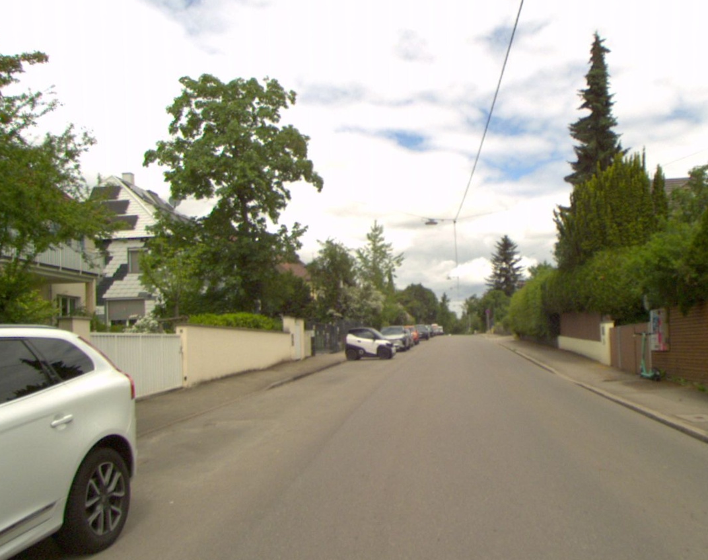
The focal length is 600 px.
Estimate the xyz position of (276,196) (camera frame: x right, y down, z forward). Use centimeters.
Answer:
(-297, -329, 2520)

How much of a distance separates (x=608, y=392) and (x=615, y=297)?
6571mm

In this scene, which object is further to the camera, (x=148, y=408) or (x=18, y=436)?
(x=148, y=408)

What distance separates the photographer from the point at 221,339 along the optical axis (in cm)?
1826

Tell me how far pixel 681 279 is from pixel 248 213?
18.8 metres

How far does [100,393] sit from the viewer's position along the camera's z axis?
4.96 m

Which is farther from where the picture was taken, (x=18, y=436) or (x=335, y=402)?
(x=335, y=402)

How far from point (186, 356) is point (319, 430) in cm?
713

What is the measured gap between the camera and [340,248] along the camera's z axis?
159 feet

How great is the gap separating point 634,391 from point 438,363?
11.9 metres

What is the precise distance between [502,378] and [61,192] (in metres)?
12.4

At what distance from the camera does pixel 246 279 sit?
2572cm

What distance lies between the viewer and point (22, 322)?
1069 centimetres

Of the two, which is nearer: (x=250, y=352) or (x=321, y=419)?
(x=321, y=419)

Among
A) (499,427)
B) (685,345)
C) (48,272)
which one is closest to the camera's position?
(499,427)

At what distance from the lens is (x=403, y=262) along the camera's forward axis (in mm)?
54423

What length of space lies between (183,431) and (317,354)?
19434 millimetres

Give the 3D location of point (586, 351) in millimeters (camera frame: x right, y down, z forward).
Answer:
(8968, 2739, 21967)

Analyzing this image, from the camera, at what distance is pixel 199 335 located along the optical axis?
16.8 m

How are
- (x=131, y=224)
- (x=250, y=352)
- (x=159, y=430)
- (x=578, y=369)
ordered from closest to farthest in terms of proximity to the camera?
(x=159, y=430), (x=578, y=369), (x=250, y=352), (x=131, y=224)

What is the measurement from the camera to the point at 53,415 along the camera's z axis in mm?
4245

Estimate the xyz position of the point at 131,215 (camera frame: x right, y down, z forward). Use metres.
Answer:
(-12.76, -3.55, 37.30)

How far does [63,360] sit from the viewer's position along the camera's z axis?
470 cm
